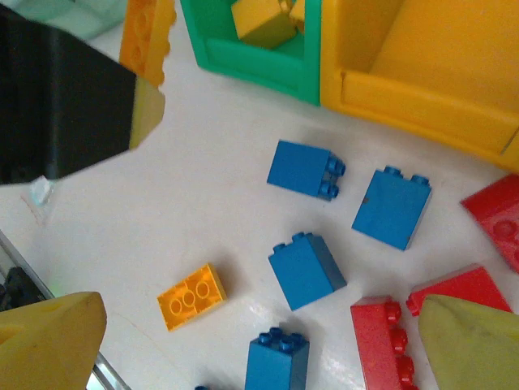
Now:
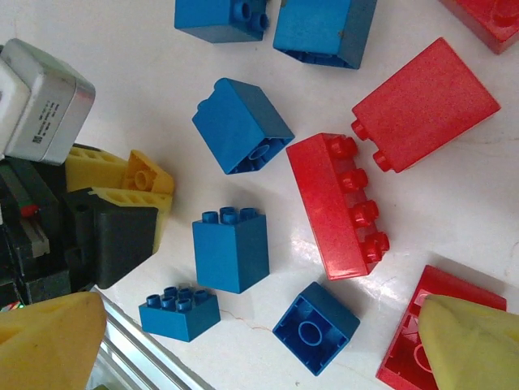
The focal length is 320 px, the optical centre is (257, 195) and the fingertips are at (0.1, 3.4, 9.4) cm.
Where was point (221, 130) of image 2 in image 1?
[294, 275]
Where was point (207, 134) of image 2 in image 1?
[280, 274]
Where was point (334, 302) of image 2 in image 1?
out of view
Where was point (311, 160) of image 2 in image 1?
[371, 322]
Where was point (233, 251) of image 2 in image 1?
[287, 378]
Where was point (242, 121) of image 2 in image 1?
[314, 272]
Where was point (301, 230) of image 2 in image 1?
[340, 363]
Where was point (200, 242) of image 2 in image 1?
[255, 362]
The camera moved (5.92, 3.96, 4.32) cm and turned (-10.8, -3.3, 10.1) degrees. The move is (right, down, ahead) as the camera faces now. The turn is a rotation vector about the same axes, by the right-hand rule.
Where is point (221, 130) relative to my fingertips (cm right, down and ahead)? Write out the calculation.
In image 1: (294, 275)
Lens distortion: small
Without the rotation = (294, 275) rotated by (10.8, 3.3, -10.1) degrees = (320, 205)
Disparity in x = 320 - 221 = 99 px
Pixels from centre = 320 - 257 = 63 px
Depth = (focal length * move right - pixels from centre * move ahead) / disparity = (320 * 5.92 - 63 * 4.32) / 99 = (1894.4 - 272.16) / 99 = 1622.24 / 99 = 16.4 cm
Right of the camera = (x - centre x) * depth / focal length = (221 - 257) * 16.4 / 320 = -1.8 cm
Down from the camera = (y - centre y) * depth / focal length = (130 - 195) * 16.4 / 320 = -3.3 cm
Offset = (right, down, depth) - fingertips = (-1.8, -3.3, 16.4) - (0.1, 3.4, 9.4) = (-1.9, -6.7, 7.0) cm
Between the fingers? no
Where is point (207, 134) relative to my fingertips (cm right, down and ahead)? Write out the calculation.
In image 1: (280, 274)
Lens distortion: small
Without the rotation = (280, 274) rotated by (10.8, 3.3, -10.1) degrees = (306, 206)
Disparity in x = 306 - 207 = 99 px
Pixels from centre = 306 - 257 = 49 px
Depth = (focal length * move right - pixels from centre * move ahead) / disparity = (320 * 5.92 - 49 * 4.32) / 99 = (1894.4 - 211.68) / 99 = 1682.72 / 99 = 17.0 cm
Right of the camera = (x - centre x) * depth / focal length = (207 - 257) * 17.0 / 320 = -2.7 cm
Down from the camera = (y - centre y) * depth / focal length = (134 - 195) * 17.0 / 320 = -3.2 cm
Offset = (right, down, depth) - fingertips = (-2.7, -3.2, 17.0) - (0.1, 3.4, 9.4) = (-2.8, -6.6, 7.6) cm
Between the fingers? no
